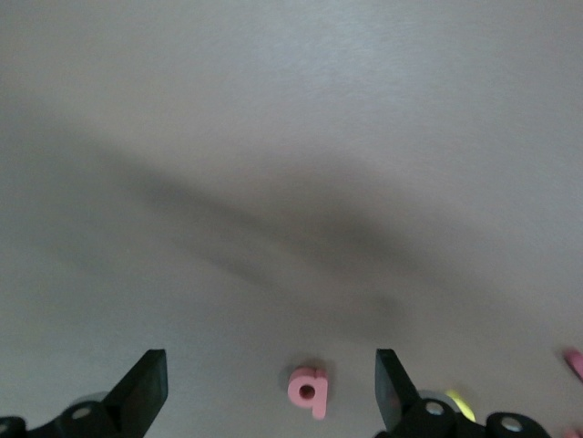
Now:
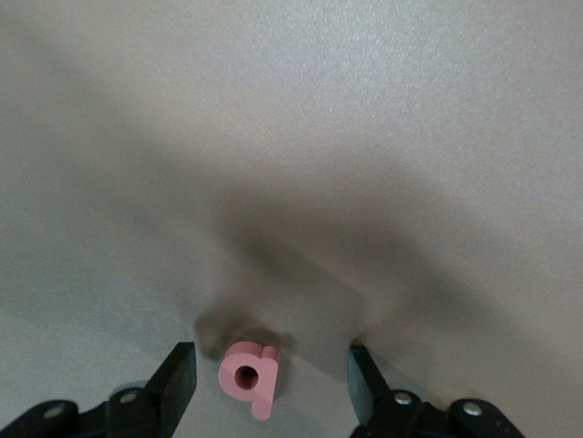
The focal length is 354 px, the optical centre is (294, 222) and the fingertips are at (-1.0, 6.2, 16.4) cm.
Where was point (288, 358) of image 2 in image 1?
[334, 375]
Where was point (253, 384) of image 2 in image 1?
[312, 396]
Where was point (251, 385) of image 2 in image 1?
[311, 397]
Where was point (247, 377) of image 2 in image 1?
[307, 392]
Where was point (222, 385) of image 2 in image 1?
[291, 399]
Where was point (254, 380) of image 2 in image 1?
[312, 393]
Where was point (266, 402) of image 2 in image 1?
[322, 407]
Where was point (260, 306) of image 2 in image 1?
[307, 340]
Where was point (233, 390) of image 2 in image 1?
[299, 401]
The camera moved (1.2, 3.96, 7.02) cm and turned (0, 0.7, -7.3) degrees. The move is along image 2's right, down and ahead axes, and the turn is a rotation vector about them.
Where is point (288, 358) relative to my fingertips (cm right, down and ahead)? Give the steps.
In image 1: (334, 375)
Lens distortion: small
With the camera's turn undone = (334, 375) rotated by (0, -0.7, 7.3) degrees = (310, 378)
Shift in x = 310 - 288 = 22 px
Pixels from centre = 310 - 294 = 16 px
Depth = (focal length * move right - pixels from centre * move ahead) / shift = (354 * 1.2 - 16 * 7.02) / 22 = (424.8 - 112.32) / 22 = 312.48 / 22 = 14.2 cm
Right of the camera = (x - centre x) * depth / focal length = (288 - 294) * 14.2 / 354 = -0.2 cm
Down from the camera = (y - centre y) * depth / focal length = (358 - 222) * 14.2 / 354 = 5.5 cm
Offset = (right, down, depth) - fingertips = (-0.2, 5.5, 14.2) - (-1.0, 6.2, 16.4) = (0.8, -0.7, -2.2) cm
If I closed now, would that point be between the fingertips? yes
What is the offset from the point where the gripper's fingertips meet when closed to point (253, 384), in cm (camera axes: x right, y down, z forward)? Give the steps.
In image 1: (312, 396)
Lens distortion: small
With the camera's turn undone = (312, 396) rotated by (0, -0.7, 7.3) degrees = (285, 397)
Shift in x = 285 - 253 = 32 px
Pixels from centre = 285 - 294 = -9 px
Depth = (focal length * move right - pixels from centre * move ahead) / shift = (354 * 1.2 - (-9) * 7.02) / 32 = (424.8 - (-63.18)) / 32 = 487.98 / 32 = 15.2 cm
Right of the camera = (x - centre x) * depth / focal length = (253 - 294) * 15.2 / 354 = -1.8 cm
Down from the camera = (y - centre y) * depth / focal length = (384 - 222) * 15.2 / 354 = 7.0 cm
Offset = (right, down, depth) - fingertips = (-1.8, 7.0, 15.2) - (-1.0, 6.2, 16.4) = (-0.8, 0.8, -1.2) cm
If I closed now, would that point be between the fingertips? yes
